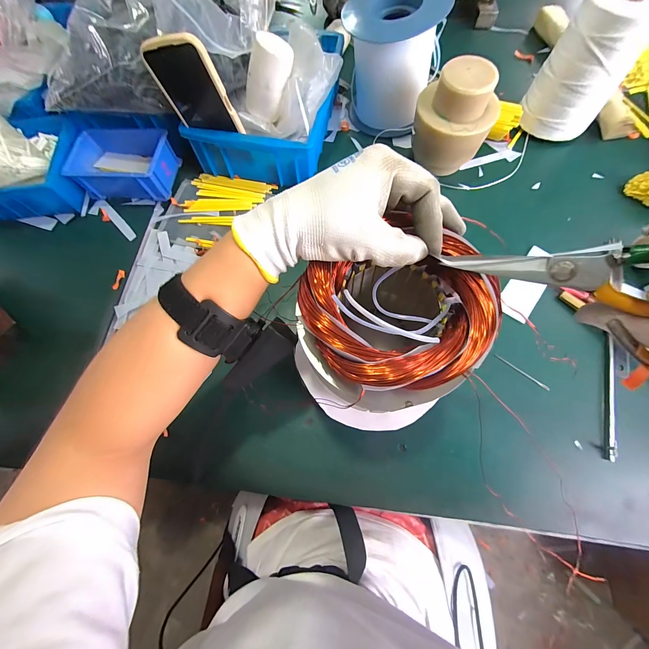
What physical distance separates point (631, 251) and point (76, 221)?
67.4cm

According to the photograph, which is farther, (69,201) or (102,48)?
(69,201)

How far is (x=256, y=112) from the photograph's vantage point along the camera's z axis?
42.1cm

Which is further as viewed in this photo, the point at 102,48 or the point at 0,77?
the point at 0,77

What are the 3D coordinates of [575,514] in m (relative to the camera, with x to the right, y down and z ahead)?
(0.274, 0.207, 0.311)

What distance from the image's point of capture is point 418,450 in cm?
34.3

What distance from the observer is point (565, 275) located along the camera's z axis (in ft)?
0.567

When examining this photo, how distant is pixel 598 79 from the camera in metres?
0.407

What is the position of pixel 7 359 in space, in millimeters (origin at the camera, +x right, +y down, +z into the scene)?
(-445, 49, 401)

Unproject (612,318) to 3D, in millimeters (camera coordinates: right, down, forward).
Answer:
(169, -3, 168)

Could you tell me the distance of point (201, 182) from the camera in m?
0.485

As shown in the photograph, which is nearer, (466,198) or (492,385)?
(492,385)

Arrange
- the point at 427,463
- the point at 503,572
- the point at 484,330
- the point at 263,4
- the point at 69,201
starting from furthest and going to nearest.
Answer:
1. the point at 503,572
2. the point at 69,201
3. the point at 263,4
4. the point at 427,463
5. the point at 484,330

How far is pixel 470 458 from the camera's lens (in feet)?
1.111

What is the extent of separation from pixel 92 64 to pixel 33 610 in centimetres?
55.7

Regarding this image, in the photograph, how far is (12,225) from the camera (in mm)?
455

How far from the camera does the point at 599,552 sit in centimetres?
95.0

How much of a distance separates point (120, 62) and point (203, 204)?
18.6cm

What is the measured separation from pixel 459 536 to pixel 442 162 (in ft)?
1.954

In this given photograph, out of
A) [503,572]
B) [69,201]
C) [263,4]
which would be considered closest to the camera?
[263,4]

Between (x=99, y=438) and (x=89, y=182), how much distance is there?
449mm

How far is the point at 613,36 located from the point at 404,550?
28.40 inches

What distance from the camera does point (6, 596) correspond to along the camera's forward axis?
139 millimetres
